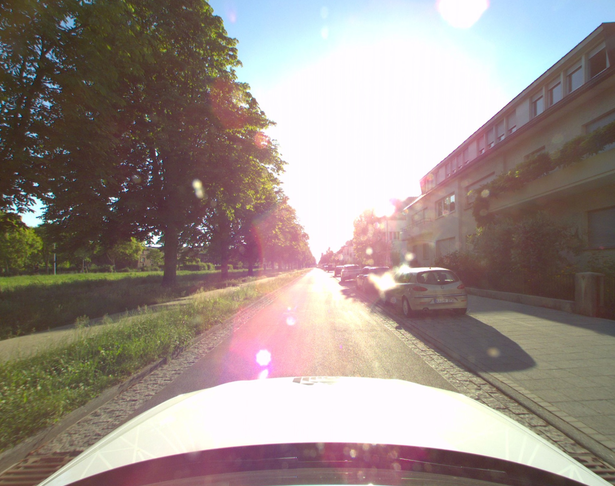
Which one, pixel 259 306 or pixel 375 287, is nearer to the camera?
pixel 259 306

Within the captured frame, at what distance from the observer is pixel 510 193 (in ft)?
42.9

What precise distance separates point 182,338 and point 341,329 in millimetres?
3429

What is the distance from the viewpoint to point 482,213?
1497 cm

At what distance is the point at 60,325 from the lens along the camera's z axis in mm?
6845

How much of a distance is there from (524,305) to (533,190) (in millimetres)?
5461

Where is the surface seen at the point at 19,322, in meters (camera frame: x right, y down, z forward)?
(-6.67, 1.84, 6.76)

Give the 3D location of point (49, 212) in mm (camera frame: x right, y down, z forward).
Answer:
(-11898, -1365, 13820)

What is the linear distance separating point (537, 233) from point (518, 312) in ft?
11.2

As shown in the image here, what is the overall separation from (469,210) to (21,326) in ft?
67.9

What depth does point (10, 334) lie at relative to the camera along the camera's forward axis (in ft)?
19.3

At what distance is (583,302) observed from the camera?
283 inches

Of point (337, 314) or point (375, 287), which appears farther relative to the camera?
point (375, 287)

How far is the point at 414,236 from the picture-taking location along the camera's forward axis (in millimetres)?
26906

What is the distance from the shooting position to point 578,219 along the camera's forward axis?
1073 centimetres

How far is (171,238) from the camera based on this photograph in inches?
650

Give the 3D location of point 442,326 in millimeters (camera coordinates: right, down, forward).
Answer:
(3171, 1931, 6587)

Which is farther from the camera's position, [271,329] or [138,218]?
[138,218]

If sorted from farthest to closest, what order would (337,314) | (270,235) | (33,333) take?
(270,235)
(337,314)
(33,333)

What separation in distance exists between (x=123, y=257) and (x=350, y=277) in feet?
235

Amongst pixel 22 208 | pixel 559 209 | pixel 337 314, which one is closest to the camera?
pixel 337 314

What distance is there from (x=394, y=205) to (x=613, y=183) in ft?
113

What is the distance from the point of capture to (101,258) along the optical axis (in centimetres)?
6912
